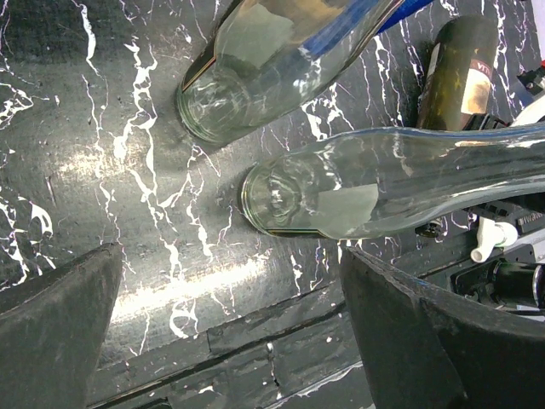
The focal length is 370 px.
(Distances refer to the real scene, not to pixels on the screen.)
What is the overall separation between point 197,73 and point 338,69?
114 millimetres

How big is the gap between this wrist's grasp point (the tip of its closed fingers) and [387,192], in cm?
12.6

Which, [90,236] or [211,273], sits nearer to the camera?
[90,236]

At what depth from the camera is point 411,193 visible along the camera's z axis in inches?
8.93

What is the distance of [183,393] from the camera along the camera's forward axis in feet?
1.103

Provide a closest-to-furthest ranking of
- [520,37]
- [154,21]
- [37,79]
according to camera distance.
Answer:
1. [37,79]
2. [154,21]
3. [520,37]

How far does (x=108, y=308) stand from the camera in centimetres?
12.9

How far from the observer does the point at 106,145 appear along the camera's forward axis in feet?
1.021

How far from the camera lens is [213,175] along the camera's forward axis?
1.188 ft

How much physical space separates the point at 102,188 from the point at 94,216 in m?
0.025

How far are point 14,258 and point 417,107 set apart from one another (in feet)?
1.659

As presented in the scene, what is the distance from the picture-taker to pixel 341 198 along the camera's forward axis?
258mm

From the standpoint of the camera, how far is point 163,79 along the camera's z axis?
342 millimetres

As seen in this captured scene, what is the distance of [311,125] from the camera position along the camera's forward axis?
1.406 ft

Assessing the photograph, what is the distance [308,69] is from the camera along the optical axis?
22.6 centimetres

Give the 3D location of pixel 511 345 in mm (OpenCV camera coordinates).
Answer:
(39, 23, 64)

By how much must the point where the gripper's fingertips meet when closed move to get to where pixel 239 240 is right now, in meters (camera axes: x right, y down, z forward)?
(-0.016, 0.018, 0.225)

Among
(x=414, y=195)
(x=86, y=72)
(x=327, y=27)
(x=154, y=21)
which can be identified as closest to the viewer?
(x=327, y=27)

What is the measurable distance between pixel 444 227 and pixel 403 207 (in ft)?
1.137

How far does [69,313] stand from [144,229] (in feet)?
0.776

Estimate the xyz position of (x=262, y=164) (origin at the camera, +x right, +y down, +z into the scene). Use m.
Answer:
(-0.010, -0.039, 0.362)

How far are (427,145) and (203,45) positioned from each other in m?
0.249

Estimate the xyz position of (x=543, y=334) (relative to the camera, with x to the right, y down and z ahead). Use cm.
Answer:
(4.5, 2.1, 6.5)

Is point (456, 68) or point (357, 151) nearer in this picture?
point (357, 151)

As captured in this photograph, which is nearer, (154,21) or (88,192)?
(88,192)

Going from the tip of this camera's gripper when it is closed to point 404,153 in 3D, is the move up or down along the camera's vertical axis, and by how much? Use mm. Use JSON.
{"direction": "up", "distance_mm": 49}

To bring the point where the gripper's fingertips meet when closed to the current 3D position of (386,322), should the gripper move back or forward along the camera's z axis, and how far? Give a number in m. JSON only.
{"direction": "back", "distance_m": 0.037}
